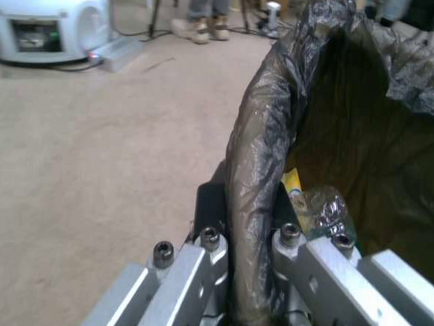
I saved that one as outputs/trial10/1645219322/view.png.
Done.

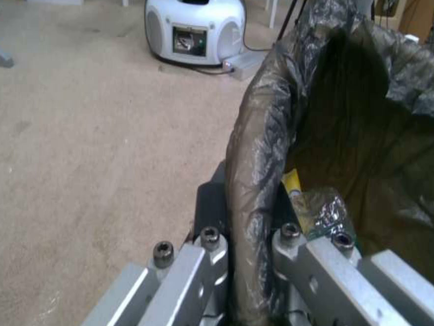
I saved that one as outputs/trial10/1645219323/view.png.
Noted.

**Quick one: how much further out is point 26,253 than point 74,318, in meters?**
~0.070 m

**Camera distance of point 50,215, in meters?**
~0.561 m

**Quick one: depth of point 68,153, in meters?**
~0.707 m

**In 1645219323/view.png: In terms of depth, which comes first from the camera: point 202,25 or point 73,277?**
point 73,277

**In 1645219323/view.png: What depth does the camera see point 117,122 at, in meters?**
~0.826 m

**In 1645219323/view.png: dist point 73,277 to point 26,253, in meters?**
~0.119 m

